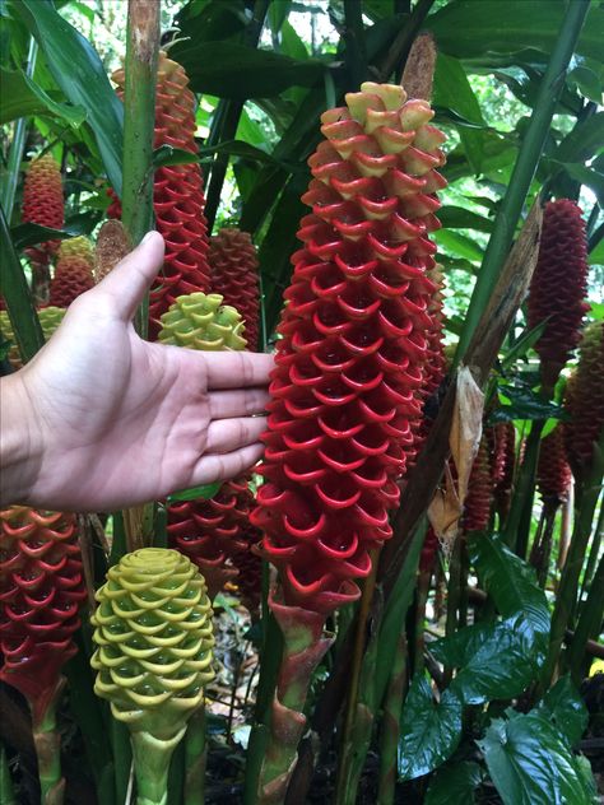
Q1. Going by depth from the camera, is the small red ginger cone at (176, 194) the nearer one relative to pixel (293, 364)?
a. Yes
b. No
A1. b

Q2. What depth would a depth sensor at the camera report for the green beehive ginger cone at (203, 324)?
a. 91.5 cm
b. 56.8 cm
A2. a

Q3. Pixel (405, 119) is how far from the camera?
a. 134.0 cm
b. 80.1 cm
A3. b

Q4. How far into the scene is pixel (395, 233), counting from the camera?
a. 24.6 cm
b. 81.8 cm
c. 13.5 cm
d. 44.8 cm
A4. b

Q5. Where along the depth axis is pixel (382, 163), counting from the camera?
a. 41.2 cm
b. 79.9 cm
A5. b

